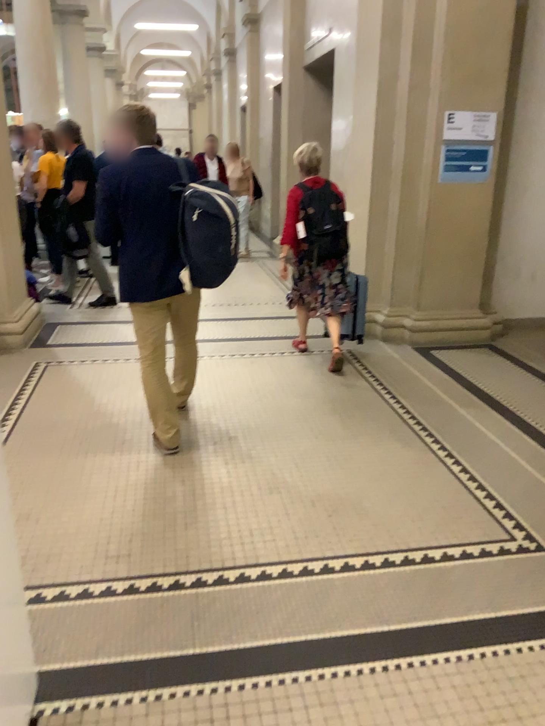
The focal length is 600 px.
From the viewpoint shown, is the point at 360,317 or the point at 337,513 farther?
the point at 360,317

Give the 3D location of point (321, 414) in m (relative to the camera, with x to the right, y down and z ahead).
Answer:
(0.29, 0.32, 3.69)

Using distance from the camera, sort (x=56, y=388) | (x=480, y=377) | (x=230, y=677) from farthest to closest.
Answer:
(x=480, y=377)
(x=56, y=388)
(x=230, y=677)

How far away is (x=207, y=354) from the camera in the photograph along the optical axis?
15.6ft

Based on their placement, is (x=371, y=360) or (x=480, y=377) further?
(x=371, y=360)

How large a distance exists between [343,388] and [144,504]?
1812 millimetres

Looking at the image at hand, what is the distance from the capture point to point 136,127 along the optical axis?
2.89 m

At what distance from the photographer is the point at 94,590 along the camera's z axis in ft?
7.11

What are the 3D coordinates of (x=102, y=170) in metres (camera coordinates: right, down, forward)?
(-0.81, -0.90, 2.86)

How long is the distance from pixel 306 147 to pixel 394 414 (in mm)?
1942

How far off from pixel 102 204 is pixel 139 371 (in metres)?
1.43

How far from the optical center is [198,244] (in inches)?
112

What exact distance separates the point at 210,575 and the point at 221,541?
0.21 meters

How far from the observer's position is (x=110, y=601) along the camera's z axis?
83.5 inches

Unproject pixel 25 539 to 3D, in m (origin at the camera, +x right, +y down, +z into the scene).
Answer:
(-1.00, 0.72, 2.44)

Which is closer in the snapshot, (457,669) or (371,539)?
(457,669)

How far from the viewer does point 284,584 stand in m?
2.22

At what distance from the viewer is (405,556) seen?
7.79ft

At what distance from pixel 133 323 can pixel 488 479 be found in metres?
1.92

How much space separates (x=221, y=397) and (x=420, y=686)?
7.74 ft

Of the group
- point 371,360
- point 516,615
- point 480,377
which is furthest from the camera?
point 371,360

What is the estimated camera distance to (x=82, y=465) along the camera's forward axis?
303 cm

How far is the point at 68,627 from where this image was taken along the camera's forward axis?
200 centimetres
